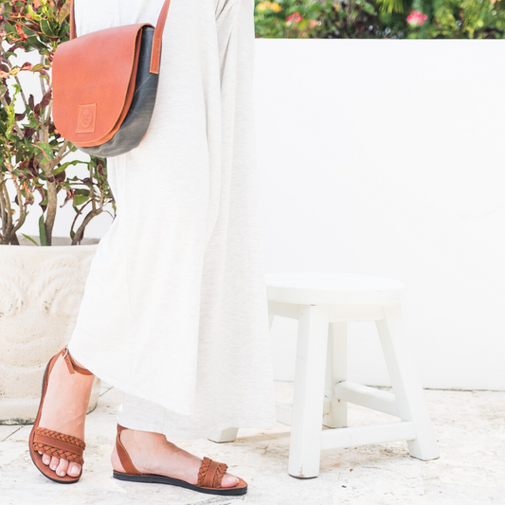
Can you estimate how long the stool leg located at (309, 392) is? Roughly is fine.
1 foot
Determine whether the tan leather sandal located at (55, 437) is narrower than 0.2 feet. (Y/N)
N
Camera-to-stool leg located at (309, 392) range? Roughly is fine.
6 feet
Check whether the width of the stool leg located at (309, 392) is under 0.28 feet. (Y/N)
Y
